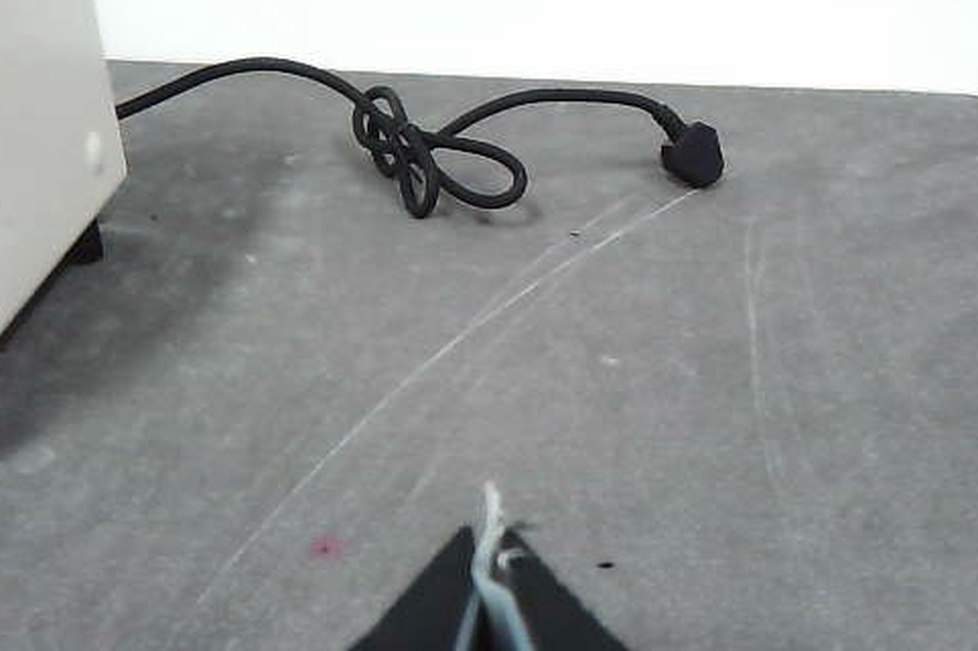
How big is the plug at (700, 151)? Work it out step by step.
True size ≈ 3.3 cm
Opposite edges: (676, 176), (718, 134)
Size in pixels = sqrt((718 - 676)^2 + (176 - 134)^2) = 59 px
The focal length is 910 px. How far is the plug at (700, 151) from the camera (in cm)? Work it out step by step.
Depth = focal length * true size / size in pixels = 910 * 3.3 / 59 = 50.9 cm
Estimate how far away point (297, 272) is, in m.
0.432
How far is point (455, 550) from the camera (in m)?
0.117
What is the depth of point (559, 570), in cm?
28.1
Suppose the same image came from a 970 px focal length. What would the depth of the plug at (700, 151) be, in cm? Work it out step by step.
Depth = focal length * true size / size in pixels = 970 * 3.3 / 59 = 54.3 cm
